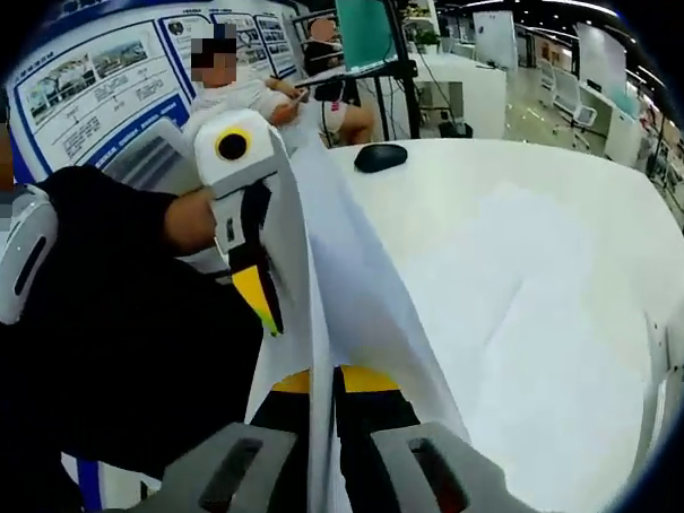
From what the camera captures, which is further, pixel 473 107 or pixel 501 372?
pixel 473 107

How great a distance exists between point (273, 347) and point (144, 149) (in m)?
0.545

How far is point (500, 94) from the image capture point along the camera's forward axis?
117.8 cm

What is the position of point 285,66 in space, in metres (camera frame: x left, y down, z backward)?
(0.839, -2.940, -2.717)

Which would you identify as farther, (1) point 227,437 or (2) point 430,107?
(2) point 430,107

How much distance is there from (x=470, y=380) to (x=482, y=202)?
0.817 feet

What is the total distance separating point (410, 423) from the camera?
0.061 metres

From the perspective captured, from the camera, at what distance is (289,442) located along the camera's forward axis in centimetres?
4.9

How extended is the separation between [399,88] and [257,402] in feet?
5.856

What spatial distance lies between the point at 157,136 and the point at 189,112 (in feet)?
4.523

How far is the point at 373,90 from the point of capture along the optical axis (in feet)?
4.466

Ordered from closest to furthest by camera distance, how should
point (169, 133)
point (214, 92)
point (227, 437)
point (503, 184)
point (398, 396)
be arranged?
point (227, 437) → point (398, 396) → point (503, 184) → point (169, 133) → point (214, 92)

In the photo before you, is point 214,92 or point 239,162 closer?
point 239,162

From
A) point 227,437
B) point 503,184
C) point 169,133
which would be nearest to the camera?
point 227,437

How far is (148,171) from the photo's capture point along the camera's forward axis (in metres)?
0.426

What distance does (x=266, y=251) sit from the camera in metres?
0.162

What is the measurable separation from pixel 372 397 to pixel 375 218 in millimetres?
277

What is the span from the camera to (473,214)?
295 millimetres

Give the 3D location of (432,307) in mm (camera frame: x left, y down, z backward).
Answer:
(-94, 53, -231)

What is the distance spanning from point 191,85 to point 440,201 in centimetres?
199.8

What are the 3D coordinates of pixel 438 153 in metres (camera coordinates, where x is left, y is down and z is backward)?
(-0.189, -0.202, -0.408)

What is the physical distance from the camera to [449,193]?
0.331m

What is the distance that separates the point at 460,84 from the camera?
1.255 meters
